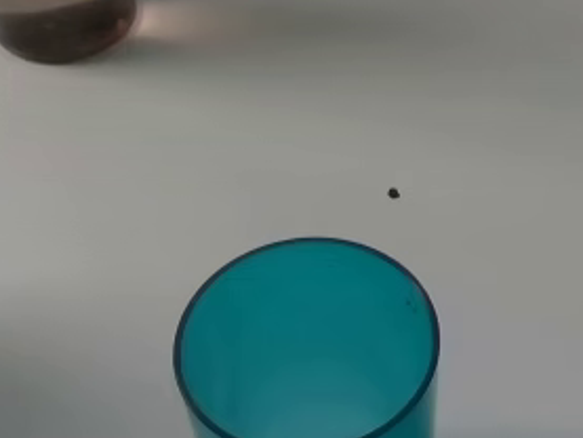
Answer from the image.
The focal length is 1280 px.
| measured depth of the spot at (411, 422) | 33.5 centimetres |
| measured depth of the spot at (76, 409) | 44.2 centimetres |
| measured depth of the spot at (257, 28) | 56.9 centimetres |
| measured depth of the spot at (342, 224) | 49.0 centimetres |
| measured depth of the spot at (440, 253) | 47.7 centimetres |
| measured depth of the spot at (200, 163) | 51.5 centimetres |
